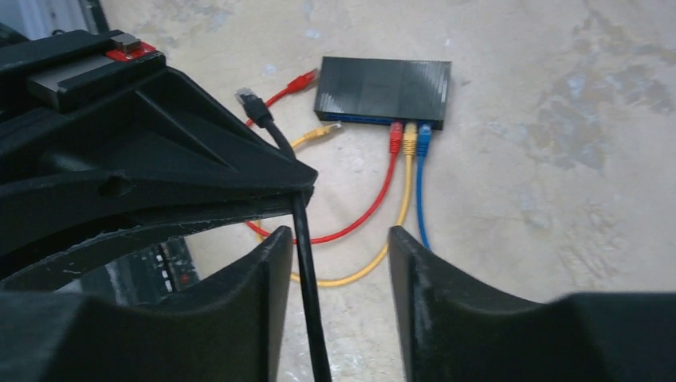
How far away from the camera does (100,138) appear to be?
121mm

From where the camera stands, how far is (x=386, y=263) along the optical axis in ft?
1.190

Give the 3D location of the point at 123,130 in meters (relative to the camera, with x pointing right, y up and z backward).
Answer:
(-0.084, 0.025, -0.131)

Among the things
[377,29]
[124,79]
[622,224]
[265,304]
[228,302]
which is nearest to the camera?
[228,302]

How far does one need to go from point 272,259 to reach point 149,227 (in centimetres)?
5.6

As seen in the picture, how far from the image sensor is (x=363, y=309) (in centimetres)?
36.0

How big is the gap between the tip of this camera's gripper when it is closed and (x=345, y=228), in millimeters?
228

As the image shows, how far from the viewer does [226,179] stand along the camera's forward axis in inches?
5.27

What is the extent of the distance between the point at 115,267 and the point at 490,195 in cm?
44.1

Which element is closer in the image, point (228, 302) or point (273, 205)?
point (228, 302)

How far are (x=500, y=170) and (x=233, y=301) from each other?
0.341 meters

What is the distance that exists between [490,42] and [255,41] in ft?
0.921

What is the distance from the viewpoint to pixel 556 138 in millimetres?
348

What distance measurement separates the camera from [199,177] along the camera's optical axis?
0.127 m

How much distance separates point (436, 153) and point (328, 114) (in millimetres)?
124

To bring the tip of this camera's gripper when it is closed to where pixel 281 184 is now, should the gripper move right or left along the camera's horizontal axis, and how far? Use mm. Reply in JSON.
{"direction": "left", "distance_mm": 24}

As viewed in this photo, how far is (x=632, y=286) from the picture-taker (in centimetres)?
31.5

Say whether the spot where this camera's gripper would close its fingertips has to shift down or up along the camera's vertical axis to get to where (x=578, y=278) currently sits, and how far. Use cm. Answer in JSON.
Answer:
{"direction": "down", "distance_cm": 5.3}

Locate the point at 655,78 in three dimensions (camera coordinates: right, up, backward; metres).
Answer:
(0.308, 0.116, -0.339)

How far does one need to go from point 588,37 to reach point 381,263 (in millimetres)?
321

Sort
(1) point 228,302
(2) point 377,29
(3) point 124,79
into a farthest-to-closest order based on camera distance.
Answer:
(2) point 377,29
(3) point 124,79
(1) point 228,302

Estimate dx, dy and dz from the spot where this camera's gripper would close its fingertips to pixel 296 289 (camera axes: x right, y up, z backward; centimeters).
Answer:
(-5.1, -7.6, -22.9)

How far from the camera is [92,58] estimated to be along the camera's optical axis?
4.87 inches

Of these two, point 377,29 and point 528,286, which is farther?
point 377,29

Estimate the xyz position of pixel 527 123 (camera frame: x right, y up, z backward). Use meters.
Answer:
(0.189, 0.075, -0.356)

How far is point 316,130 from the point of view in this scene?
38.6 cm

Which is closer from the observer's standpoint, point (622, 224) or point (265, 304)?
point (265, 304)
